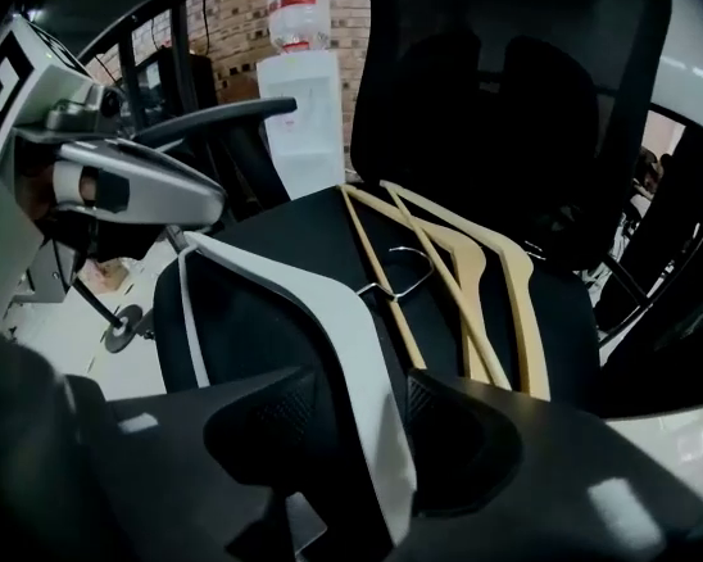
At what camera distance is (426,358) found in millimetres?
137

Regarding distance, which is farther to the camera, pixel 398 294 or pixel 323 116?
pixel 323 116

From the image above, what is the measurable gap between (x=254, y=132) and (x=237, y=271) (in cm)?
23.4

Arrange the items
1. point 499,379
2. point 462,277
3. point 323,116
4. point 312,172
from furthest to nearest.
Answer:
point 312,172
point 323,116
point 462,277
point 499,379

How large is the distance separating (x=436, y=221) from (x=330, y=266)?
0.553 feet

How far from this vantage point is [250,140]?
0.233 m

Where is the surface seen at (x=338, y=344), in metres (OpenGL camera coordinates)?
(-0.008, -0.038, -0.112)

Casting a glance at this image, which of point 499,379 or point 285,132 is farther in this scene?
point 285,132

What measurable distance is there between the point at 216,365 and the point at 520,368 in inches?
9.85

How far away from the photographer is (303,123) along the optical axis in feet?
1.906

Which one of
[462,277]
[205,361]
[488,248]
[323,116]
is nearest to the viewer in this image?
[205,361]

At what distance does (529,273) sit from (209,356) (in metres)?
0.340

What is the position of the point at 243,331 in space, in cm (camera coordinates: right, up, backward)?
(-9.4, -4.4, -15.4)

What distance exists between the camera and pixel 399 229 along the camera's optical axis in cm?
25.3

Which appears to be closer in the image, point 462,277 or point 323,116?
point 462,277

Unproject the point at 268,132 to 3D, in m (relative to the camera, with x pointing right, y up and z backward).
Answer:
(-0.321, 0.555, -0.592)

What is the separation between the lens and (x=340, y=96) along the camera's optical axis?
521 millimetres

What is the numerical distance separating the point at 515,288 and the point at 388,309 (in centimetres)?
13.8

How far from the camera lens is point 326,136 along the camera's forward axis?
0.617m

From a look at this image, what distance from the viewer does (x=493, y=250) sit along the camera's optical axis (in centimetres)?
21.5

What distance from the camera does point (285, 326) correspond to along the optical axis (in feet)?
0.521

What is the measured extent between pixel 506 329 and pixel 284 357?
0.195m

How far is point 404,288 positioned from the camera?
0.183m
